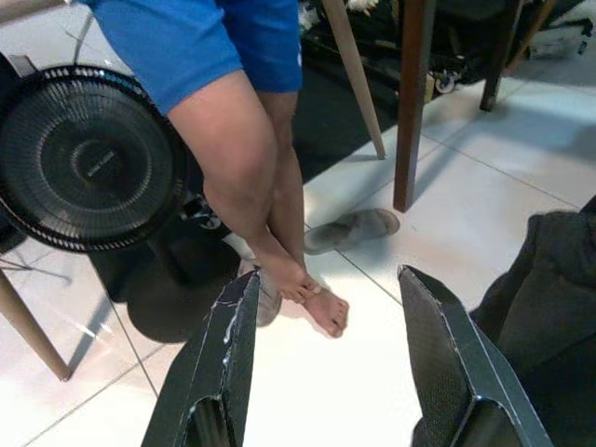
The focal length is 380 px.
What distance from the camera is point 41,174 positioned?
0.610 meters

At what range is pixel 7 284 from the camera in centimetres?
71.6

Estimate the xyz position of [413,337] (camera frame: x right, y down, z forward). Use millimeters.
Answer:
(29, 31, 101)

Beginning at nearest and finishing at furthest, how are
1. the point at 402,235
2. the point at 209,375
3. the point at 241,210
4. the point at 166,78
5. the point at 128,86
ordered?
the point at 209,375 → the point at 166,78 → the point at 241,210 → the point at 128,86 → the point at 402,235

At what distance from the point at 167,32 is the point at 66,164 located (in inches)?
13.60

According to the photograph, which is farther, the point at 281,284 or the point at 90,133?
the point at 281,284

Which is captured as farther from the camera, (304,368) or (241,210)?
(304,368)

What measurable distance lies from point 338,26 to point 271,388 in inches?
33.14

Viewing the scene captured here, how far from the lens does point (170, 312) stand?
3.013 feet

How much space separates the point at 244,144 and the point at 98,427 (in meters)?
0.703

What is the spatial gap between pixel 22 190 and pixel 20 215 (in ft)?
0.132

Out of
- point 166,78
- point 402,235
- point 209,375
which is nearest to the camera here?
point 209,375

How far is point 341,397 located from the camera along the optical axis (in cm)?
76.1

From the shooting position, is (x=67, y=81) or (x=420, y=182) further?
(x=420, y=182)

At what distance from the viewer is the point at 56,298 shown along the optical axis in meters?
1.013

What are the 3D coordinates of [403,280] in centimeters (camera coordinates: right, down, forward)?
(3.1, 1.8, 11.7)

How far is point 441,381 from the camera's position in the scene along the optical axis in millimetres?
81

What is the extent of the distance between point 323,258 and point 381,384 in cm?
34.0

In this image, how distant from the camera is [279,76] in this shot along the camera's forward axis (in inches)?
23.07

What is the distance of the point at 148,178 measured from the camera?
697mm

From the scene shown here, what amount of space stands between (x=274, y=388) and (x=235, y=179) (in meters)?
0.505

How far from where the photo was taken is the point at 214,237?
106.1 centimetres

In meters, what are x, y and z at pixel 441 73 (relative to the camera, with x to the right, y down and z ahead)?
(0.502, -0.537, 1.367)
